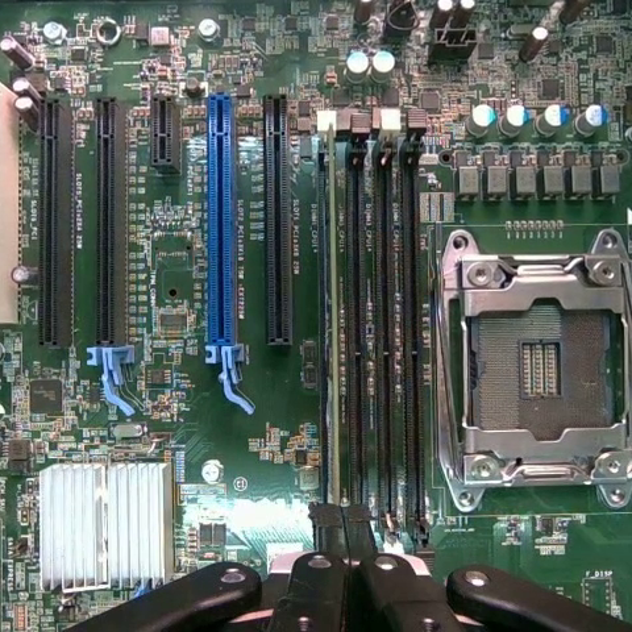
### If the screen darkens row by row starting at the top, which of the CPU socket @ x=545, y=387 or the silver heatsink @ x=105, y=514 goes dark first?
The CPU socket

### Sliding the CPU socket @ x=545, y=387 straight sideways out of the frame, which way is the longer trip, right or left?
Left

### If the camera rolled a half turn around its lens axis, which side of the image would the silver heatsink @ x=105, y=514 be on, left or right?
Right

### Suppose a haze effect is added that grows stronger toward the top of the picture; which of the CPU socket @ x=545, y=387 or the silver heatsink @ x=105, y=514 looks hazier?
The CPU socket

### As a shutter curtain closes across the frame starting from the right, which is hidden last, the silver heatsink @ x=105, y=514 or the CPU socket @ x=545, y=387?
The silver heatsink

